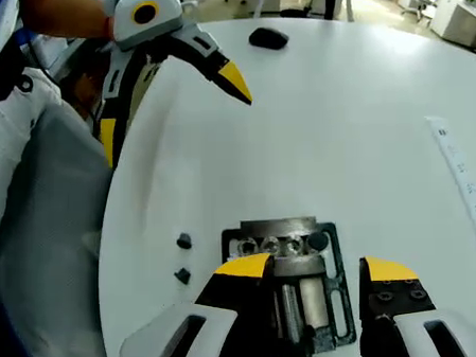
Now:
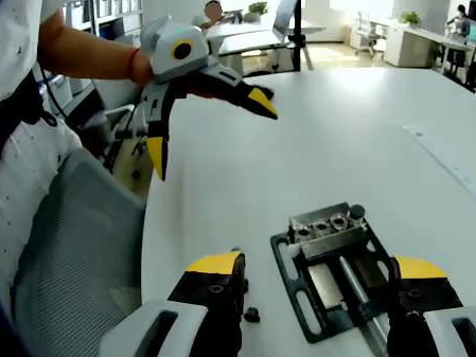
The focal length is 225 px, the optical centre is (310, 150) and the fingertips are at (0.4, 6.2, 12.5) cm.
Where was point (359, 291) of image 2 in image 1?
[293, 329]
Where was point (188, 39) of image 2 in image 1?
[151, 0]
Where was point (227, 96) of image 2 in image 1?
[200, 67]
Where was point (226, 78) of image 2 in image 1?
[199, 46]
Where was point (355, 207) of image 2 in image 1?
[320, 232]
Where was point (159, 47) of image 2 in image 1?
[119, 9]
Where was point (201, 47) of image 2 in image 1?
[171, 8]
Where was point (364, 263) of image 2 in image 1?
[312, 295]
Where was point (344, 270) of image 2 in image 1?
[284, 300]
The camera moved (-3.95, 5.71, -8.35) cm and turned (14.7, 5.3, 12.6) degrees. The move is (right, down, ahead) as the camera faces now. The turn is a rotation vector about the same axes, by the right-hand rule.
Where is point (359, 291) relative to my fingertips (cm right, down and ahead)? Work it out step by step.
In image 1: (293, 329)
Lens distortion: too large to triangulate
Depth by eye ~ 19.7 cm
Right of the camera ~ 5.1 cm
Down from the camera ~ 14.7 cm
From the fingertips = (right, down, depth) - fingertips = (5.1, 14.7, 19.7) - (0.4, 6.2, 12.5) = (4.7, 8.5, 7.2) cm
Between the fingers? no
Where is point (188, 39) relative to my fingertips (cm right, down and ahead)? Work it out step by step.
In image 1: (151, 0)
Lens distortion: too large to triangulate
Depth by eye ~ 21.1 cm
Right of the camera ~ -14.3 cm
Down from the camera ~ -13.0 cm
From the fingertips = (right, down, depth) - fingertips = (-14.3, -13.0, 21.1) - (0.4, 6.2, 12.5) = (-14.7, -19.2, 8.6) cm
Between the fingers? no
